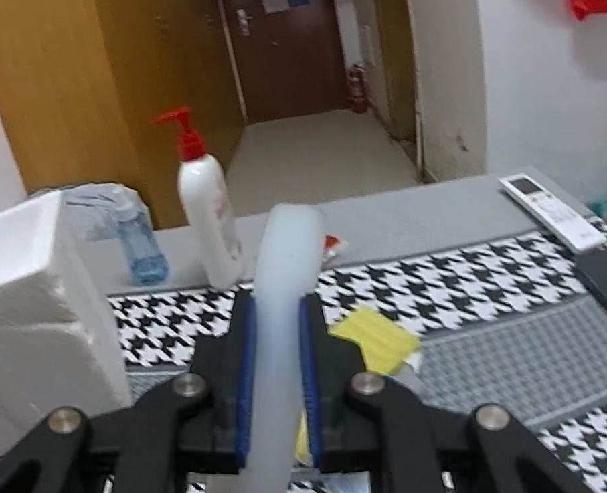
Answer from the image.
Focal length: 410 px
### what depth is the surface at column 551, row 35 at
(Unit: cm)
108.7 centimetres

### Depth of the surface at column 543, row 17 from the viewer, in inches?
41.6 inches

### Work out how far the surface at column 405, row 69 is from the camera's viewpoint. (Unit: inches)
101.7 inches

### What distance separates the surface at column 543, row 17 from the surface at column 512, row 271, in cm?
119.1 centimetres

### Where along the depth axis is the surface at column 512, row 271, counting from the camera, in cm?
39.3 centimetres

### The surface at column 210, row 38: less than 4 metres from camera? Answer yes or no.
yes

